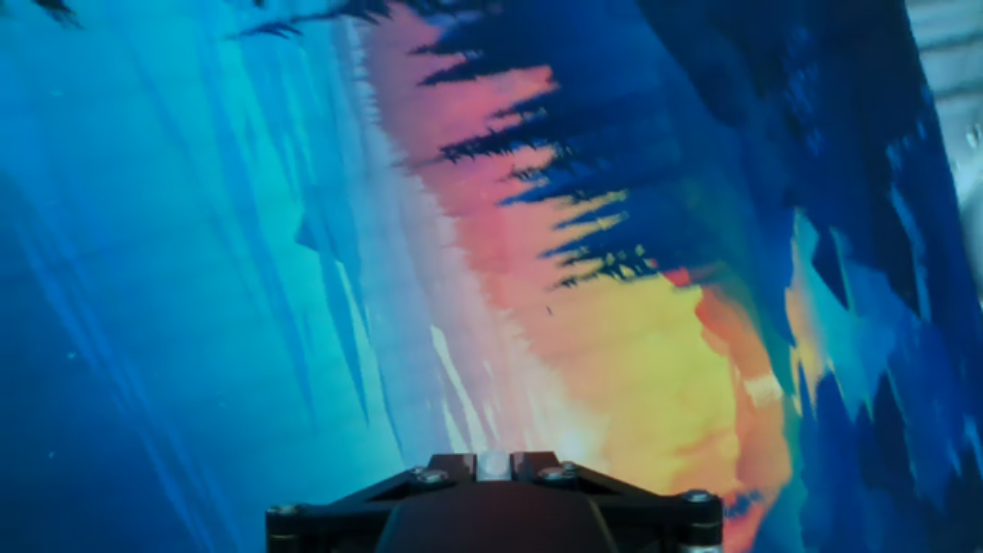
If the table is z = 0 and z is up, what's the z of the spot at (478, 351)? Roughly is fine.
0 mm.
